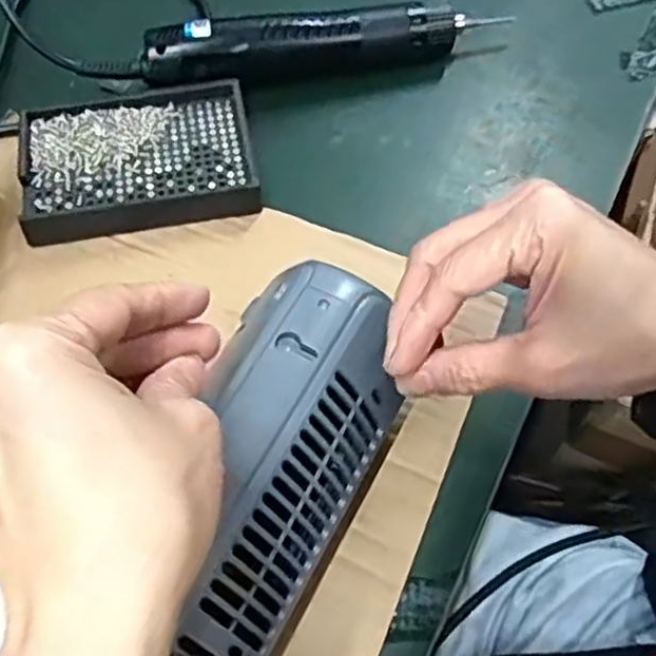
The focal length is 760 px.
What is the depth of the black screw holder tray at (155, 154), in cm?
45.1
